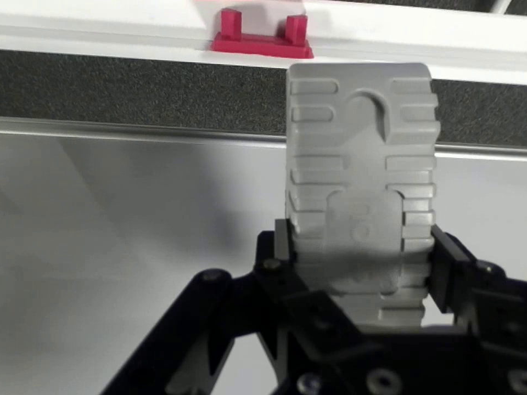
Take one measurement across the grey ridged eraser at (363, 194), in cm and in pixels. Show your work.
Actual span ≈ 5.4 cm
Edges: (285, 193), (434, 195)
Span in the image = √((434 - 285)² + (195 - 193)²) = 149 px
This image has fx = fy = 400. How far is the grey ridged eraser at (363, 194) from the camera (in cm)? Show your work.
Distance from the camera = focal length · actual span / span in the image = 400 · 5.4 / 149 = 14.5 cm
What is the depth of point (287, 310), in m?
0.10
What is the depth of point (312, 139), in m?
0.14
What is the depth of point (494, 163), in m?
0.49
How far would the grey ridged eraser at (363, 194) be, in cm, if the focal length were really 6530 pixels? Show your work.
Distance from the camera = focal length · actual span / span in the image = 6530 · 5.4 / 149 = 236.7 cm
